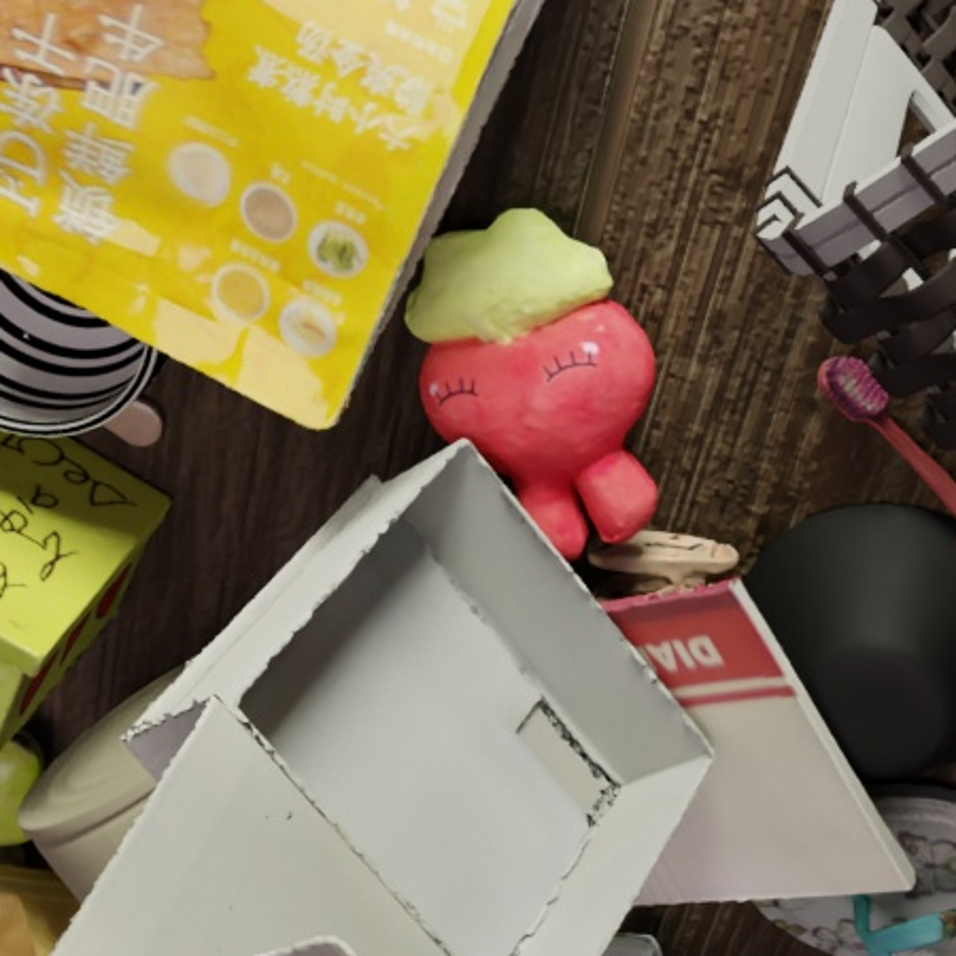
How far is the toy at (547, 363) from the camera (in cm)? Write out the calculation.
Opposite edges: (551, 218), (551, 544)
Physical size ≈ 12.0 cm
Size in pixels = 544 - 218 = 326 px
Focal length ≈ 1950 px
Distance from the camera = focal length * physical size / size in pixels = 1950 * 12.0 / 326 = 71.8 cm
